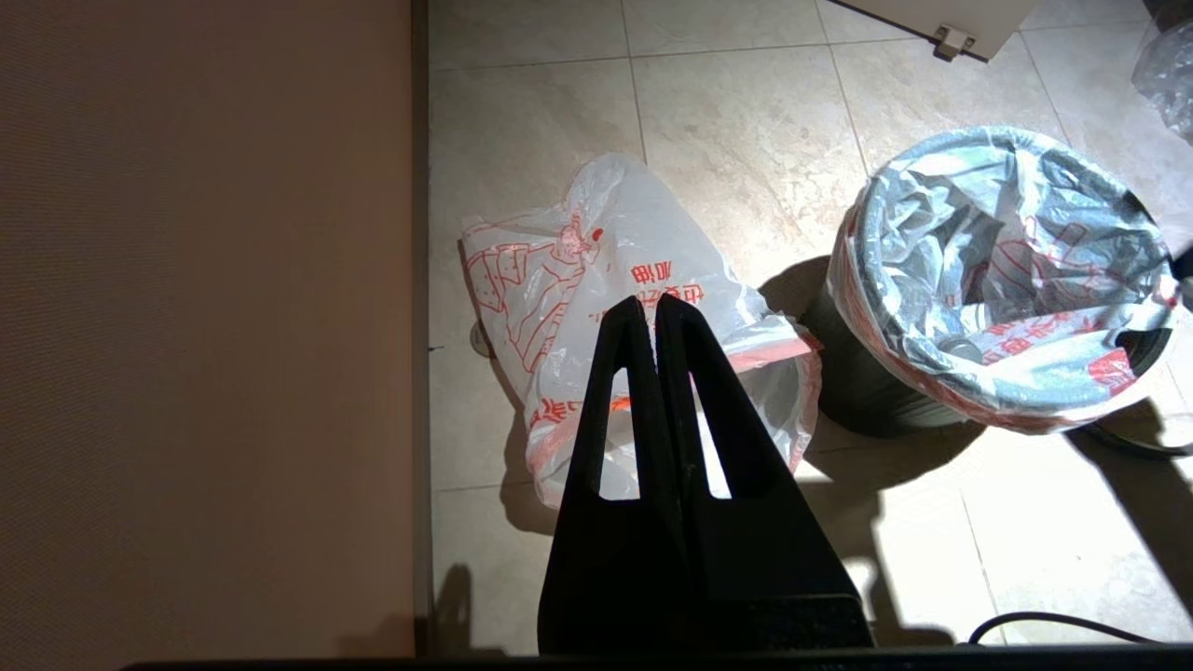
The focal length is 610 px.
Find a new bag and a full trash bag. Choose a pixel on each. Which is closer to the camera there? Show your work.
New bag: pixel (584, 293), depth ≈ 57.5 cm
Full trash bag: pixel (1035, 344), depth ≈ 45.2 cm
Comparison: 45.2 < 57.5
Answer: full trash bag
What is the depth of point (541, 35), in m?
0.911
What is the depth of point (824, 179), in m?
0.830
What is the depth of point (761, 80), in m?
0.894
